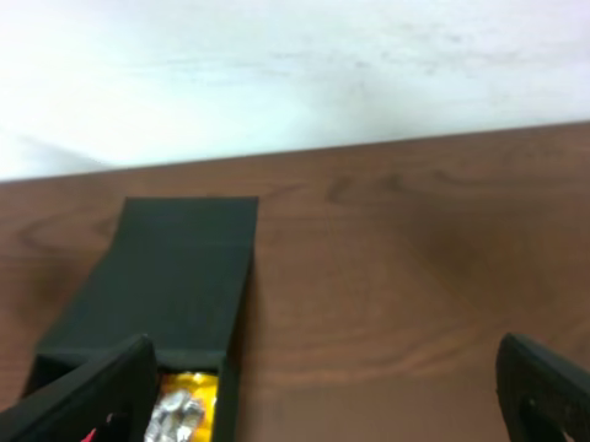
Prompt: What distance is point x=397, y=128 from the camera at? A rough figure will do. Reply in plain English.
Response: Point x=397, y=128 sits 0.63 meters from the camera.

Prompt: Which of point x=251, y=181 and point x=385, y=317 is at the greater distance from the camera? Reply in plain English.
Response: In this photo, of point x=251, y=181 and point x=385, y=317, the more distant one is point x=251, y=181.

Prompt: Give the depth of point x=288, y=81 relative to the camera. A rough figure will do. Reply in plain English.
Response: Point x=288, y=81 appears at a camera distance of 0.55 meters.

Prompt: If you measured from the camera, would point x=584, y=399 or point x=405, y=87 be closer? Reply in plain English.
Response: When point x=584, y=399 and point x=405, y=87 are compared by distance to the camera, the closer is point x=584, y=399.

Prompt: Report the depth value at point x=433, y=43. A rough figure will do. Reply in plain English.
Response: The depth of point x=433, y=43 is 0.51 meters.

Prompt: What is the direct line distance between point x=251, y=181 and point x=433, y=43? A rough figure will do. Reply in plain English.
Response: The distance of point x=251, y=181 from point x=433, y=43 is about 0.32 meters.

